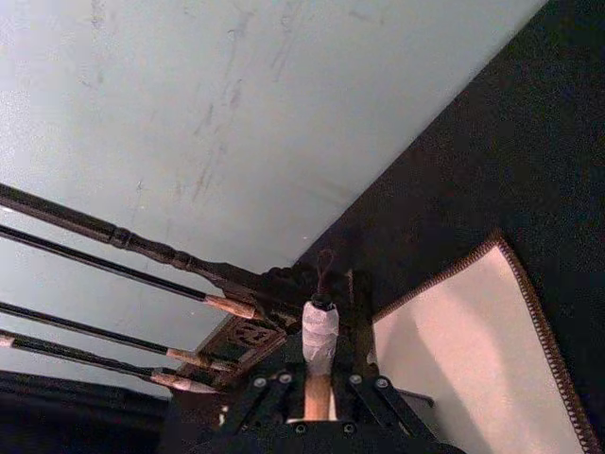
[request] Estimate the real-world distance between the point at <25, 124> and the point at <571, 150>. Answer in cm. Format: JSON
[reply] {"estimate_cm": 46.0}
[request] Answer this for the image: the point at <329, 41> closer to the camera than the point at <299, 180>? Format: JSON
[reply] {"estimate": true}
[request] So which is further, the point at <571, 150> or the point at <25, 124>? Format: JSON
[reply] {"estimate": "point at <25, 124>"}
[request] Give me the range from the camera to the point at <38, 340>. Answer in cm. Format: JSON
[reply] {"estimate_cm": 37.9}
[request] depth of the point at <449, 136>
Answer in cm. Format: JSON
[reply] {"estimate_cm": 30.9}
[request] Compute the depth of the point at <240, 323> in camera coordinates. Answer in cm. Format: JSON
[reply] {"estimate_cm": 31.4}
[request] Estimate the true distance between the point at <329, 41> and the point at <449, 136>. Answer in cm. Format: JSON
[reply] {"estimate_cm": 12.6}
